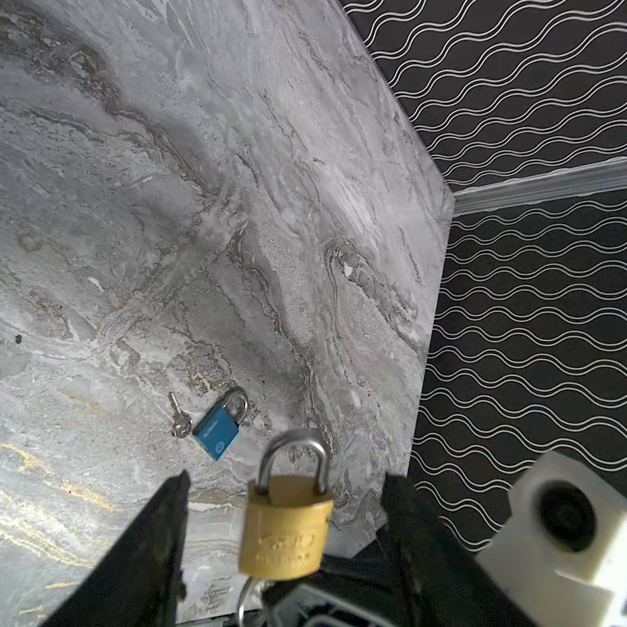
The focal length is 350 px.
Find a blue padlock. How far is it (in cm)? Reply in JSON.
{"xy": [215, 432], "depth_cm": 33.8}
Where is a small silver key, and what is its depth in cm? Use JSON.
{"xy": [183, 423], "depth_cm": 33.0}
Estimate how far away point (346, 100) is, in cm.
50.4
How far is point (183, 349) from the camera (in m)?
0.329
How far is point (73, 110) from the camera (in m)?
0.268
